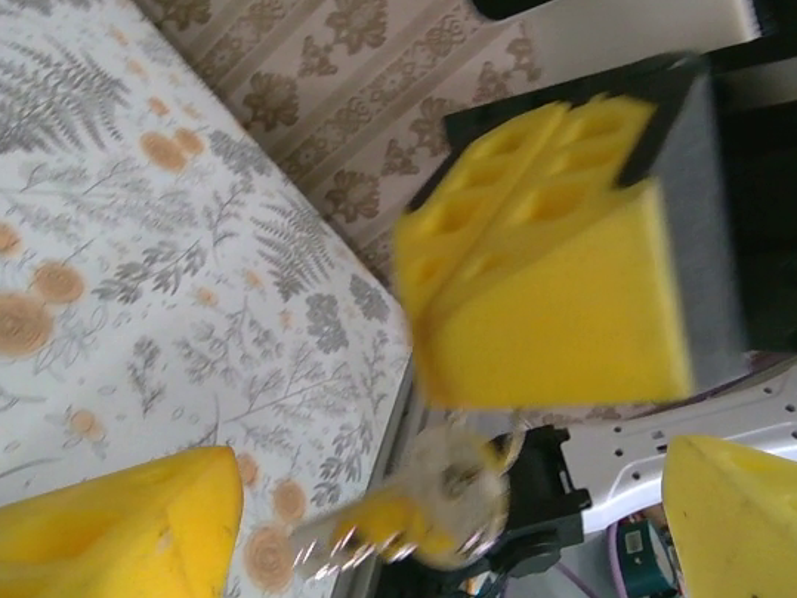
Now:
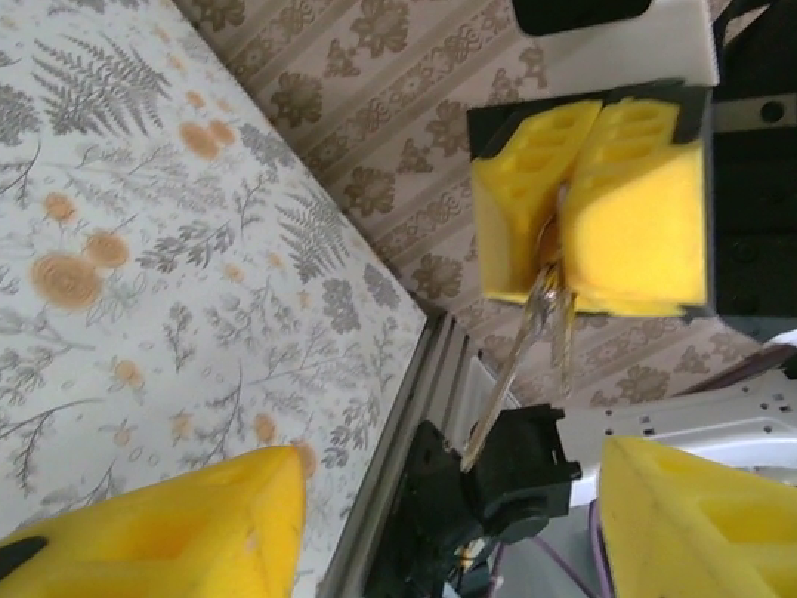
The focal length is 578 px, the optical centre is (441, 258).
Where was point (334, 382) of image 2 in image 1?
[322, 409]
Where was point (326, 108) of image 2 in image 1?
[302, 110]
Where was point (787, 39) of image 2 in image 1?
moved
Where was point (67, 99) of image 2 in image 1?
[8, 114]
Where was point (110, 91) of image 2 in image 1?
[59, 101]
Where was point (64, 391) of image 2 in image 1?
[8, 454]
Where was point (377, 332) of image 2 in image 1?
[367, 348]
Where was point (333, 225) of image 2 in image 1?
[315, 235]
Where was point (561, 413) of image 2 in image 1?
[565, 434]
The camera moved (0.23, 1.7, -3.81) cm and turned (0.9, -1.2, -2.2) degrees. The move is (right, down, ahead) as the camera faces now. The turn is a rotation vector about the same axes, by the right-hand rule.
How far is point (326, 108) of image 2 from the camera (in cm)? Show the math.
Same point in image 1: (302, 110)
Lens distortion: small
With the camera's turn undone = (302, 110) rotated by (-0.9, 1.2, 2.2) degrees = (321, 115)
Shift in y = 115 - 108 = 7 px, too small to triangulate
Depth by eye: about 69.4 cm
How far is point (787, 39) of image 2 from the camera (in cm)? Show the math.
Same point in image 1: it moved, so can't triangulate
Depth by eye: about 20.9 cm
